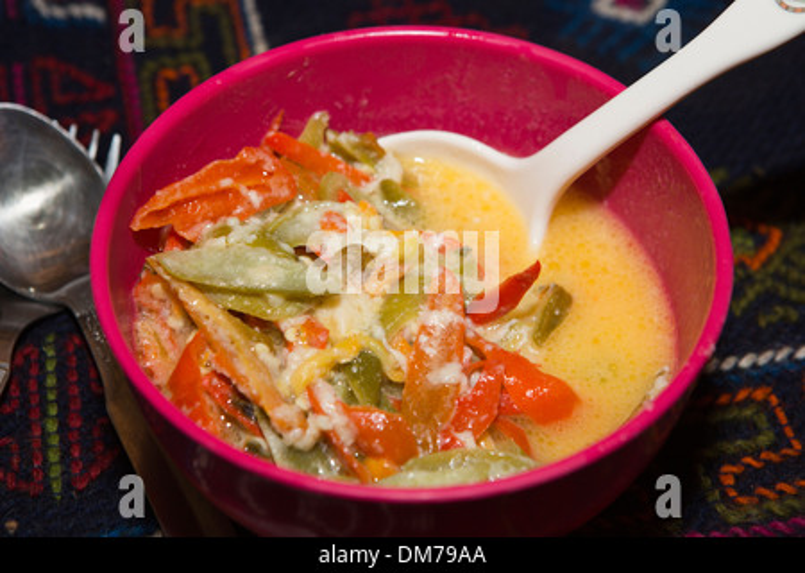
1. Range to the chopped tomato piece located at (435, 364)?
Depth: 342 mm.
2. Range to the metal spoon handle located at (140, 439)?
Depth: 365 mm.
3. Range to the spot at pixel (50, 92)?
Depth: 458 mm.
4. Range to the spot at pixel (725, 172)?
Depth: 441 mm.
